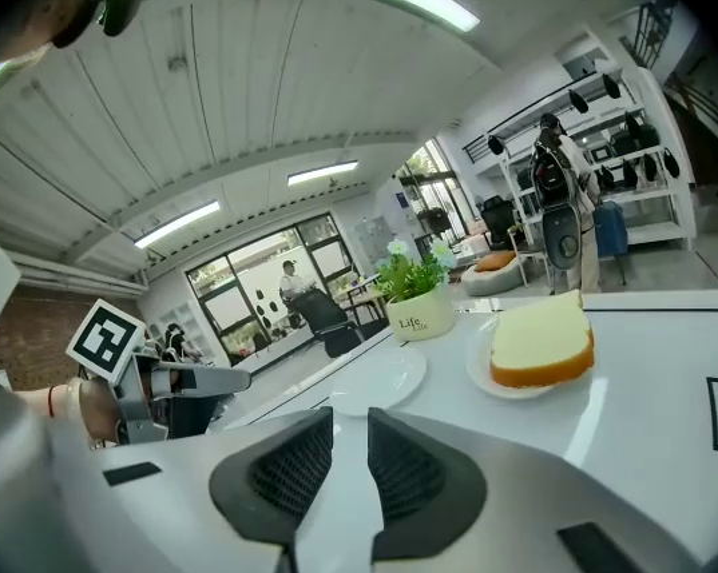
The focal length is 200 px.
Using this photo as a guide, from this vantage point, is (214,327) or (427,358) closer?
(427,358)

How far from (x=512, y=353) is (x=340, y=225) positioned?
15.562 feet

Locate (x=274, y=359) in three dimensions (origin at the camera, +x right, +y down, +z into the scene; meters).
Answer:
(-1.735, 1.490, 3.754)

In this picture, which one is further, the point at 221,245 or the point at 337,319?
the point at 221,245

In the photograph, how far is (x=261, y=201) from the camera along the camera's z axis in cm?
336.2

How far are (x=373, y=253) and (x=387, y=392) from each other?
4.30 m

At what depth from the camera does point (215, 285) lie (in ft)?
11.98

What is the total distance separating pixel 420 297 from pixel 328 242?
4.56 metres

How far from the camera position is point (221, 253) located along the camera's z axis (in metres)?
3.69

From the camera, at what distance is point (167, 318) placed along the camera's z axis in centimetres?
275.6

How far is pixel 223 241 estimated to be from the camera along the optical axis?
3538mm

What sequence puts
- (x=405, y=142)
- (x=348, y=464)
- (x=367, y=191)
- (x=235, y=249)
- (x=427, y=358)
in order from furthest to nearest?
(x=367, y=191), (x=235, y=249), (x=405, y=142), (x=427, y=358), (x=348, y=464)

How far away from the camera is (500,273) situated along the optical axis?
2127 millimetres

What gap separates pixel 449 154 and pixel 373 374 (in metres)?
8.04

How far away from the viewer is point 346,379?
0.31 metres

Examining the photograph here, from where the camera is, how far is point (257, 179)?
272.1 centimetres

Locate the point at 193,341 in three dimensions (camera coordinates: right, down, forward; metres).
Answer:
(-2.963, 0.909, 2.869)

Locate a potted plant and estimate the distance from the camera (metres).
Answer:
[425,317], 0.333 metres
